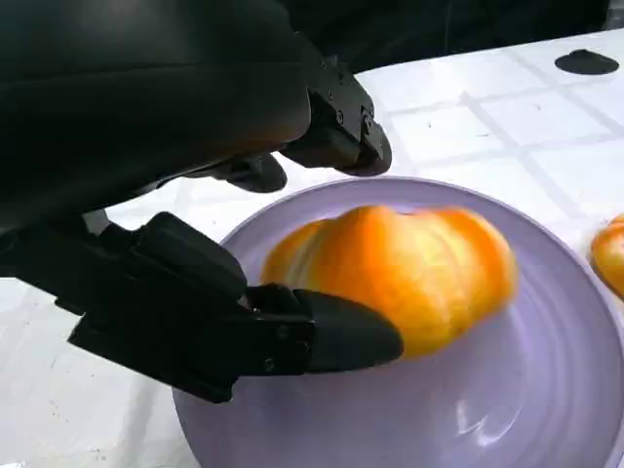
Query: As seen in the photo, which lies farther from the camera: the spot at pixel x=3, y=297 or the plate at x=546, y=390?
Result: The farther one is the spot at pixel x=3, y=297.
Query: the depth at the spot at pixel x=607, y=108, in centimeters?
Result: Around 33.6 cm.
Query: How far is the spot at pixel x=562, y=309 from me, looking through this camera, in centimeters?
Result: The spot at pixel x=562, y=309 sits about 17.8 cm away.
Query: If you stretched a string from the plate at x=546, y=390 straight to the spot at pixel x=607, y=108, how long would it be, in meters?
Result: I'd say 0.299 m.
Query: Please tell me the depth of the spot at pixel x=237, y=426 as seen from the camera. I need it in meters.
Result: Approximately 0.155 m.
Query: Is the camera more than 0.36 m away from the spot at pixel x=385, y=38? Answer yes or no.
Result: yes
